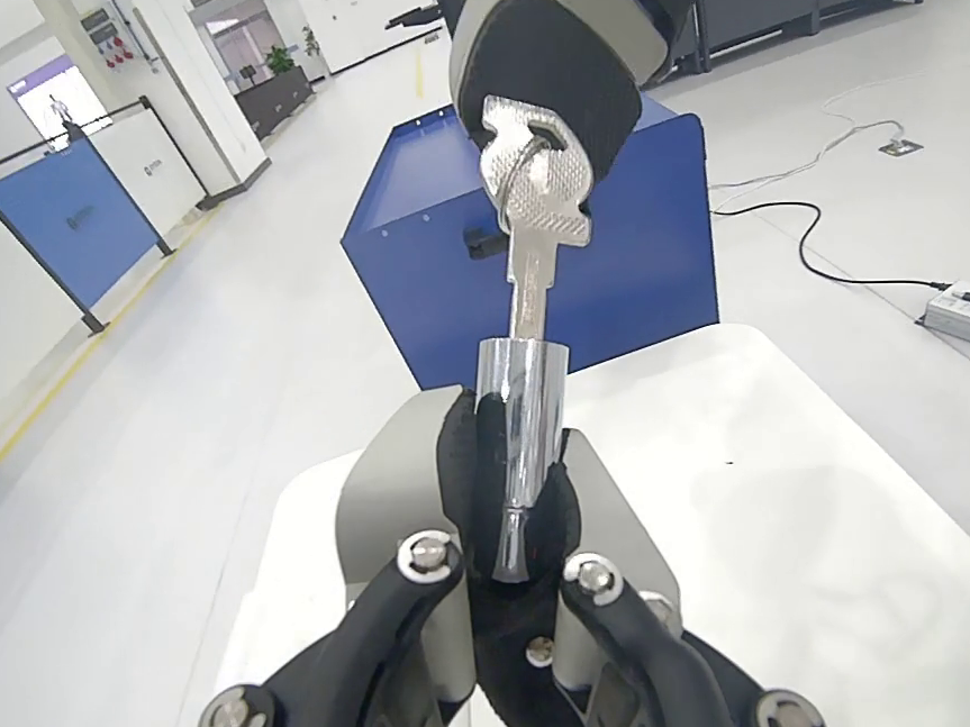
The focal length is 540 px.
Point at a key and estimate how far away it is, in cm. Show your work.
Location: (533, 162)
Edge pixels: (498, 217), (588, 217)
Apparent size = 588 − 498 = 90 px
True size ≈ 2.2 cm
Distance = focal length × true size / apparent size = 540 × 2.2 / 90 = 13.2 cm
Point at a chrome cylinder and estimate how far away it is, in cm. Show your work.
Location: (524, 372)
Edge pixels: (504, 580), (525, 339)
Apparent size = √((525 − 504)² + (580 − 339)²) = 242 px
True size ≈ 5.0 cm
Distance = focal length × true size / apparent size = 540 × 5.0 / 242 = 11.2 cm
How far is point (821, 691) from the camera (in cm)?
32.6
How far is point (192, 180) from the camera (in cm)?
539.6
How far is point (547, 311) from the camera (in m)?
0.660
